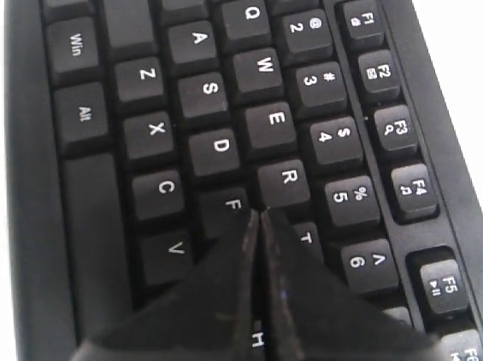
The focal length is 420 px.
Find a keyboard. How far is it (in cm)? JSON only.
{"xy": [196, 94], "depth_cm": 13.5}
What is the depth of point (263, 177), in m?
0.13
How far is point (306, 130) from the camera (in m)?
0.13
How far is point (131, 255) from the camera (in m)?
0.13
